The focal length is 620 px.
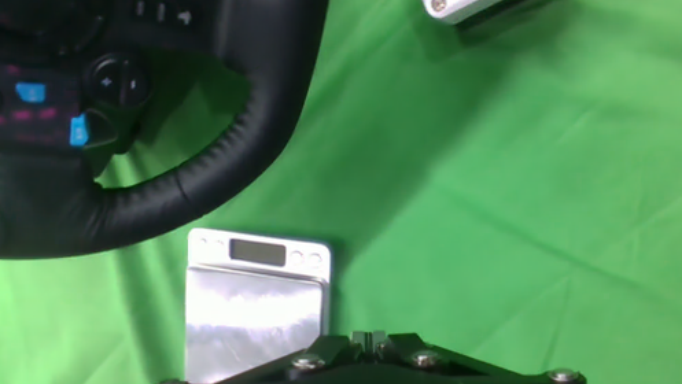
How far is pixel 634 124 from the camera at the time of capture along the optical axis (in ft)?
1.111

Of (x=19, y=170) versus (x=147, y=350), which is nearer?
(x=19, y=170)

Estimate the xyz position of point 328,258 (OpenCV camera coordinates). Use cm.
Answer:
(-0.8, 4.3, 40.8)

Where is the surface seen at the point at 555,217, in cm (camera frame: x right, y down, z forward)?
(12.7, 1.5, 36.2)

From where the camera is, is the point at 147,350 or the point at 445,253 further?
the point at 147,350

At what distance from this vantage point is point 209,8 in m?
0.292

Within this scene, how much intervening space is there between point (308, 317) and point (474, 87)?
184 millimetres

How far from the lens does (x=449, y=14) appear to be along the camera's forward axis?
0.994ft

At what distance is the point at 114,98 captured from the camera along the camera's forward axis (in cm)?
30.3

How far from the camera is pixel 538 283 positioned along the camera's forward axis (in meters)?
0.371

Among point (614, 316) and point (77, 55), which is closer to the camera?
point (77, 55)

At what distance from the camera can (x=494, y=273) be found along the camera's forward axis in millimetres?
380

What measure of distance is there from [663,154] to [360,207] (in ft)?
0.602

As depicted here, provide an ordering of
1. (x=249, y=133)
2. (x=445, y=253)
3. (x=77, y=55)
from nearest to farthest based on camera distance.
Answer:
1. (x=77, y=55)
2. (x=249, y=133)
3. (x=445, y=253)

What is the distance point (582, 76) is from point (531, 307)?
5.57 inches

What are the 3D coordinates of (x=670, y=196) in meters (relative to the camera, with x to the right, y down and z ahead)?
(0.184, 0.003, 0.338)

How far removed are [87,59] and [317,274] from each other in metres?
0.195

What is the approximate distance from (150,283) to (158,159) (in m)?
0.093

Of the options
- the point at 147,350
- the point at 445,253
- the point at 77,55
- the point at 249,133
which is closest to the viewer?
the point at 77,55

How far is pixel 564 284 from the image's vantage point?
36.5 cm

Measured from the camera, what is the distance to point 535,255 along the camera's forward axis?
1.211 feet

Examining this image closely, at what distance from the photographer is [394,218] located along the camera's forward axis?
399 millimetres

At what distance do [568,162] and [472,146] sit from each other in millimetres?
57
